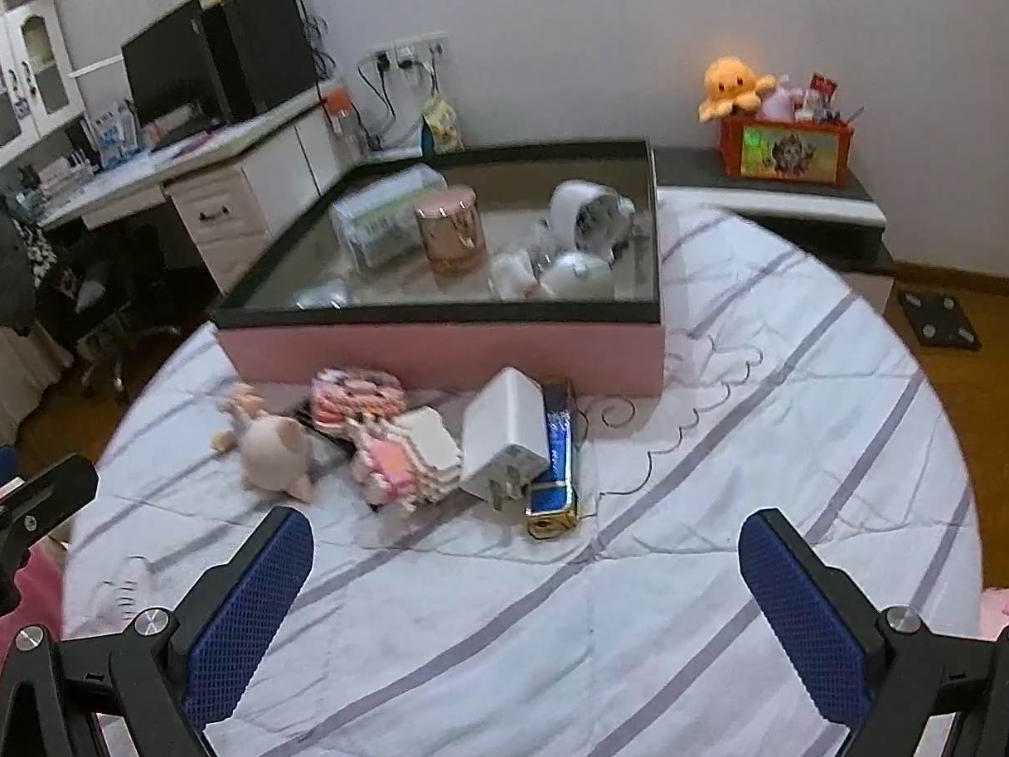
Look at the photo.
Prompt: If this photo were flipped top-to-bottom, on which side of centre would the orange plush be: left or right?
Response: right

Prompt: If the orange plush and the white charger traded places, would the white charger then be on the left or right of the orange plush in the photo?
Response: right

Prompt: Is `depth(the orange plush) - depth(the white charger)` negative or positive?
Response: positive

